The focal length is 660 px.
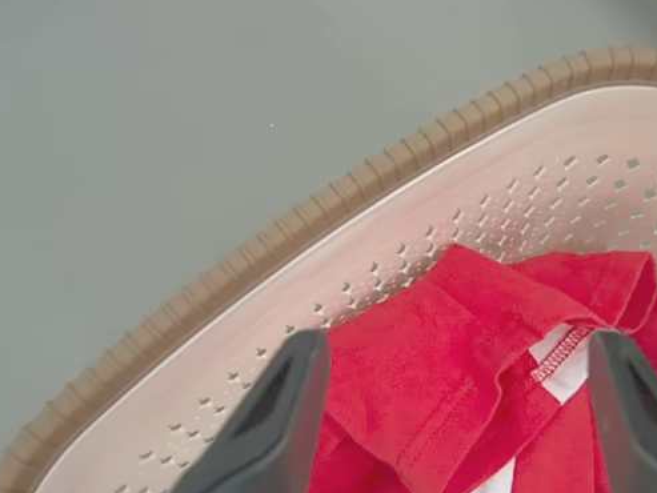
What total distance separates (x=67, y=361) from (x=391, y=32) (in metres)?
0.21

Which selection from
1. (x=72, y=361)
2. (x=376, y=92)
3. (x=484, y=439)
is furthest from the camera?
(x=376, y=92)

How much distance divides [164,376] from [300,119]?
6.55 inches

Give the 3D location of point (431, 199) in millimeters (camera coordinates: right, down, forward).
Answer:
(32, -15, 203)

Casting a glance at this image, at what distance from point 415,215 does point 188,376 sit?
8.2 centimetres

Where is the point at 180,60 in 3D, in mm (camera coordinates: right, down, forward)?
(-67, -85, 328)

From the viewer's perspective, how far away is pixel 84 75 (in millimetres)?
325

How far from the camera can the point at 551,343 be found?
19.4 centimetres

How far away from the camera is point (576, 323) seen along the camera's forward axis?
19.3 centimetres

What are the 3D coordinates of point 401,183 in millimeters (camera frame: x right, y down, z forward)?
(21, -18, 186)

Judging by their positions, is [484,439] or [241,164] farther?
[241,164]

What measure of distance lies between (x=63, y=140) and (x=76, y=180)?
2.1 centimetres

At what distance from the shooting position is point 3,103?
0.32 meters

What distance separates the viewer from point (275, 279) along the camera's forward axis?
0.18 meters

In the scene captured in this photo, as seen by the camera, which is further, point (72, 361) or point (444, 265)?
point (72, 361)

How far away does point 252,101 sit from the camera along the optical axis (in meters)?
0.32

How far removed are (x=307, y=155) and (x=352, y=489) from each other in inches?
6.60

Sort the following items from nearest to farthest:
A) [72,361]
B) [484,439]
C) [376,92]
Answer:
[484,439]
[72,361]
[376,92]

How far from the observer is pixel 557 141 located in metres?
0.21

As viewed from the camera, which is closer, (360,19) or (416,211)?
(416,211)

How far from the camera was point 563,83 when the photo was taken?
0.18 metres

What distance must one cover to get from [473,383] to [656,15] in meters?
0.26

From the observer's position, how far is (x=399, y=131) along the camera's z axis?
1.029ft
